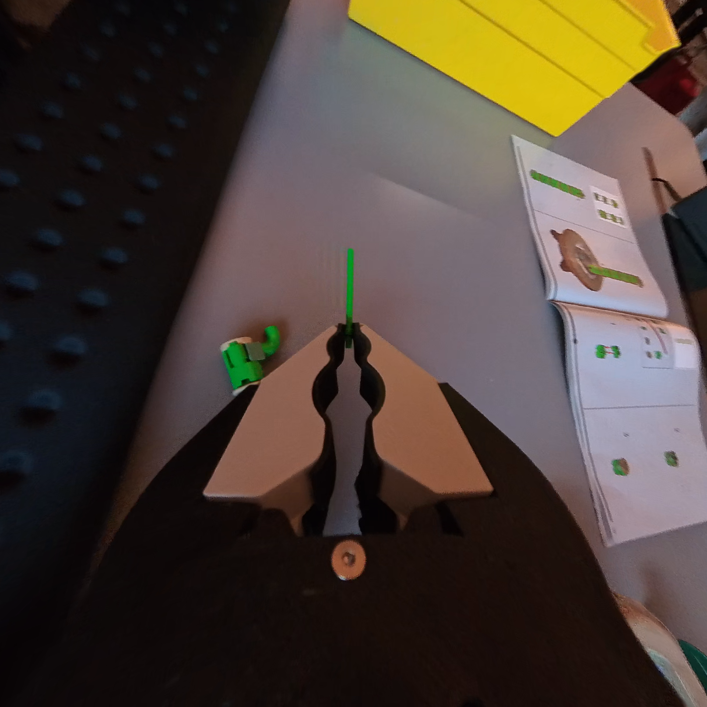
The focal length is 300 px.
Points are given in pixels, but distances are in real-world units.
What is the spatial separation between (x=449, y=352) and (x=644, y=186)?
1.462 feet

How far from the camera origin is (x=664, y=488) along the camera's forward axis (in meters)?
0.252

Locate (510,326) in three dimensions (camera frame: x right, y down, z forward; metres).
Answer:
(0.127, -0.022, 0.240)

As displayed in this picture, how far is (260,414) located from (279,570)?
0.043 meters

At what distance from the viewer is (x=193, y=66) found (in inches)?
6.79

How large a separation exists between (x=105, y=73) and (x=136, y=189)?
0.070m

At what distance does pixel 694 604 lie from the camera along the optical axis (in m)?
0.228

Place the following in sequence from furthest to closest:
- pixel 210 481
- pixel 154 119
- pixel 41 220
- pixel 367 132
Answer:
pixel 367 132 > pixel 154 119 > pixel 41 220 > pixel 210 481

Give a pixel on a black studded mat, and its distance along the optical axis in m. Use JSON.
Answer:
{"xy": [88, 214], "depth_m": 0.132}

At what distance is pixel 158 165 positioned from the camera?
0.149m

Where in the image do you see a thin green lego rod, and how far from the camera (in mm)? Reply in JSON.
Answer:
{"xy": [350, 285], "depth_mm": 172}

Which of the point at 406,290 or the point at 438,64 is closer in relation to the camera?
the point at 406,290

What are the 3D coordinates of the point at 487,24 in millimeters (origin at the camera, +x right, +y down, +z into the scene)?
(118, -289, 261)

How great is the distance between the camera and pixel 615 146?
16.03 inches

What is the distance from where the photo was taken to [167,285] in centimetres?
14.1

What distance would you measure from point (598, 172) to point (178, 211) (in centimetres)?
47.5

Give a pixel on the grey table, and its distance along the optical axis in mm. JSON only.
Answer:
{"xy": [421, 214], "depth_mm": 238}

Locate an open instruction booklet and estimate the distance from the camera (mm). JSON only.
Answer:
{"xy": [619, 344], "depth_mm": 263}

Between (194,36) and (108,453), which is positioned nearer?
(108,453)

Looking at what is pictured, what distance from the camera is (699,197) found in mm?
391

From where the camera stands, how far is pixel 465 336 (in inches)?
8.67
